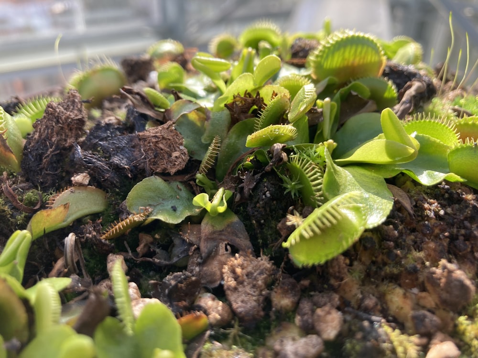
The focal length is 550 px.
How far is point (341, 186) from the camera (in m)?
0.154
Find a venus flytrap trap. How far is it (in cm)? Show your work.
Pixel: (68, 209)
Edges: (27, 228), (103, 191)
Size in pixels = sqrt((103 - 27)^2 + (228 - 191)^2) = 85 px
Actual size ≈ 2.5 cm
Depth = focal length * actual size / size in pixels = 550 * 2.5 / 85 = 16.2 cm
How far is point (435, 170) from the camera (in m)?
0.163
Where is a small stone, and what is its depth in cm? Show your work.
Pixel: (247, 286)
Edges: (247, 325), (248, 255)
Size in pixels = sqrt((248 - 247)^2 + (325 - 255)^2) = 70 px
Actual size ≈ 1.9 cm
Depth = focal length * actual size / size in pixels = 550 * 1.9 / 70 = 14.9 cm
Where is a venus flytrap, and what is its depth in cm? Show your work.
Pixel: (214, 202)
Edges: (193, 204), (232, 194)
Size in pixels = sqrt((232 - 193)^2 + (204 - 194)^2) = 40 px
Actual size ≈ 1.1 cm
Depth = focal length * actual size / size in pixels = 550 * 1.1 / 40 = 15.1 cm
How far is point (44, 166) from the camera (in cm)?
17.3
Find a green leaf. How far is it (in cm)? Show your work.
Pixel: (385, 144)
Edges: (337, 163), (410, 136)
Size in pixels = sqrt((410 - 337)^2 + (163 - 136)^2) = 78 px
Actual size ≈ 2.2 cm
Depth = focal length * actual size / size in pixels = 550 * 2.2 / 78 = 15.5 cm
